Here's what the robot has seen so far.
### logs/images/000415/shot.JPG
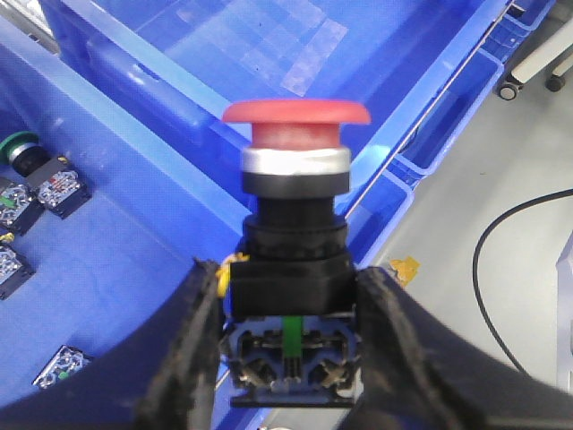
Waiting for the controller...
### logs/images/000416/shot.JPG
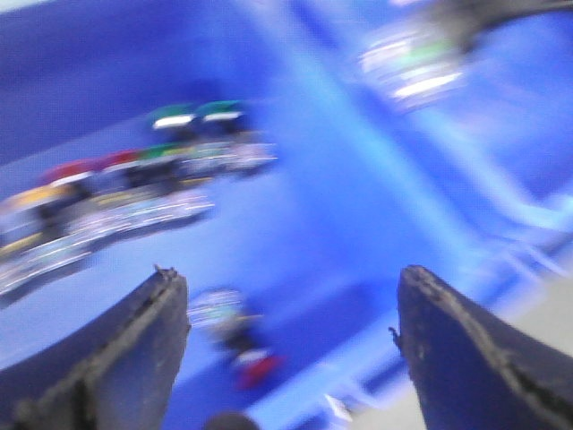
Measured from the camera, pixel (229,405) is 346 mm away.
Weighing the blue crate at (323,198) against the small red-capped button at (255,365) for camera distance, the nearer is the small red-capped button.
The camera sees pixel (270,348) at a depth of 370 mm.
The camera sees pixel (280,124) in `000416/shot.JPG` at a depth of 407 mm.
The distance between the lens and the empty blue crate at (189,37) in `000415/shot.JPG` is 506 mm.
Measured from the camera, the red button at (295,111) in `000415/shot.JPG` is 102 mm away.
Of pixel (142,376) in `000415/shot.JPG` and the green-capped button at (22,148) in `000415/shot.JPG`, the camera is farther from the green-capped button at (22,148) in `000415/shot.JPG`.
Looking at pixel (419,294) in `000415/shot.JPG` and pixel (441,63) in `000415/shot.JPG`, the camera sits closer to pixel (441,63) in `000415/shot.JPG`.
